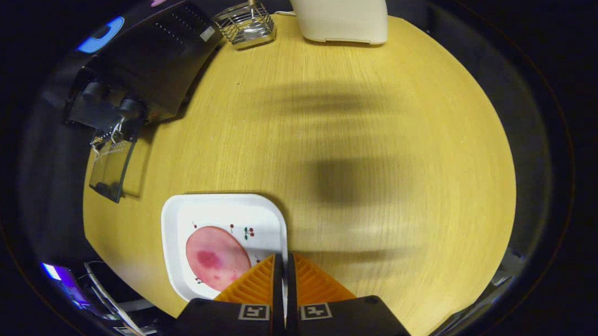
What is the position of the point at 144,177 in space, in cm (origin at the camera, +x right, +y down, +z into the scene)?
(-24.1, 1.0, 20.9)

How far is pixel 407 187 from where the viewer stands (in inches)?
5.26

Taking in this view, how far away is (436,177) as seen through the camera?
0.128 metres

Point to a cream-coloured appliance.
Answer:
(337, 9)

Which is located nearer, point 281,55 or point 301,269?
point 301,269

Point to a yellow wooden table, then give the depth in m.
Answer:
[349,159], 0.149 m

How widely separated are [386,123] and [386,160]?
3.9 cm

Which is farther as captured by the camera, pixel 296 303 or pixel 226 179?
pixel 226 179

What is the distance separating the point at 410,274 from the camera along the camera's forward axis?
11.6cm

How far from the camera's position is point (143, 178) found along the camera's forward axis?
0.209 m

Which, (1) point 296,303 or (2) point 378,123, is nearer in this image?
(1) point 296,303

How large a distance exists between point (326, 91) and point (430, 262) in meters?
0.216

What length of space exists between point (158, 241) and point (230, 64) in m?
0.313

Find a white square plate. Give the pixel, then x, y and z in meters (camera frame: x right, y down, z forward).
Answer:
(215, 212), at (-0.082, 0.049, 0.161)

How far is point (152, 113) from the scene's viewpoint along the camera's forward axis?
177 mm

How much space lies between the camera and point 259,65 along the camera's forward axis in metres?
0.196

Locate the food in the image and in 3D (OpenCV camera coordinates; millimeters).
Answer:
(216, 258), at (-80, 100, 144)

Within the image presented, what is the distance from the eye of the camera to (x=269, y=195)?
6.26 inches

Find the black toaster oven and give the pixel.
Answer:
[149, 70]

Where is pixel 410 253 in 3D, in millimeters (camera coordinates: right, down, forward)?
(100, 82, 121)

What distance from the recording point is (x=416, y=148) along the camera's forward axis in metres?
0.137

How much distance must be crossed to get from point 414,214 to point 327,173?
87mm

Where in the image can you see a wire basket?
(247, 26)
